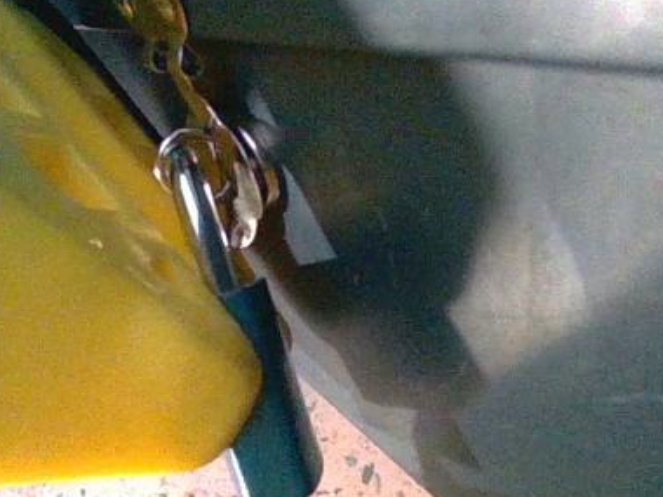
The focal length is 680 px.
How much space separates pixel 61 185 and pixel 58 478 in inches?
1.13

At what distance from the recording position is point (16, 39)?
0.293 ft

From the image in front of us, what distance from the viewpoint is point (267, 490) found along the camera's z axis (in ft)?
0.258

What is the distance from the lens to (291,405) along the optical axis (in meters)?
0.080

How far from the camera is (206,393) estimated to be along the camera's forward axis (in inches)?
2.69

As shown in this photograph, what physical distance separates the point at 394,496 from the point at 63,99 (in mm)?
107

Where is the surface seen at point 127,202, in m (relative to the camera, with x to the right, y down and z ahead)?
(-0.022, -0.005, 0.072)

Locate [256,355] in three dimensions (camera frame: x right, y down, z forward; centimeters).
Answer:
(-0.8, 1.2, 7.6)

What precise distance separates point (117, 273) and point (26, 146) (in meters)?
0.015

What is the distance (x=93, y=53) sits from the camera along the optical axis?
10.7 cm

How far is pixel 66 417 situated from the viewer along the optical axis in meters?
0.060

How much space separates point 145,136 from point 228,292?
1.54 inches

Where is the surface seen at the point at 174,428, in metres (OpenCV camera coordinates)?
(-0.016, 0.018, 0.068)

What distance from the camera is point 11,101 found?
68 mm

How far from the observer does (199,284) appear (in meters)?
0.075

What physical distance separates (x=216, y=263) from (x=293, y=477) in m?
0.027

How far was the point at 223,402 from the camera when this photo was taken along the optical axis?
0.231ft
